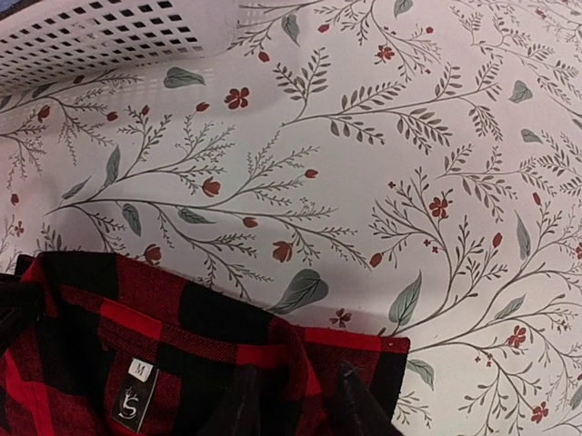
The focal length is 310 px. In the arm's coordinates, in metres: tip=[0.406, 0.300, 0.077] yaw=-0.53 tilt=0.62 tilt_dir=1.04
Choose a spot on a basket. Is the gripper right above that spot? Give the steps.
Basket: pixel (57, 40)
Going straight down, the gripper lands at: (296, 354)
Offset right in the picture: about -0.133 m
Offset up in the picture: about 0.160 m
Picture right, in the arm's axes = (cos(yaw), sin(yaw)) = (cos(-0.53), sin(-0.53)) = (0.863, -0.506)
Picture up, in the arm's axes = (-sin(yaw), cos(yaw)) = (0.506, 0.863)
Move = offset right * picture right + offset up * picture up = -0.133 * (0.863, -0.506) + 0.160 * (0.506, 0.863) = (-0.034, 0.205) m
Target = tip + move = (0.406, 0.300) + (-0.034, 0.205) = (0.372, 0.505) m
Distance to move = sqrt((-0.034)^2 + 0.205^2) = 0.208 m
Lined up (within 0.02 m)? 0.208 >= 0.02, so no
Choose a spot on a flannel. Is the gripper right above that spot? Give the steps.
Flannel: pixel (115, 311)
Going straight down, the gripper lands at: (296, 354)
Offset right in the picture: about -0.088 m
Offset up in the picture: about 0.014 m
Picture right, in the arm's axes = (cos(yaw), sin(yaw)) = (cos(-0.53), sin(-0.53)) = (0.863, -0.506)
Picture up, in the arm's axes = (-sin(yaw), cos(yaw)) = (0.506, 0.863)
Move = offset right * picture right + offset up * picture up = -0.088 * (0.863, -0.506) + 0.014 * (0.506, 0.863) = (-0.069, 0.057) m
Target = tip + move = (0.406, 0.300) + (-0.069, 0.057) = (0.337, 0.357) m
Distance to move = sqrt((-0.069)^2 + 0.057^2) = 0.089 m
Lined up (within 0.02 m)? 0.089 >= 0.02, so no
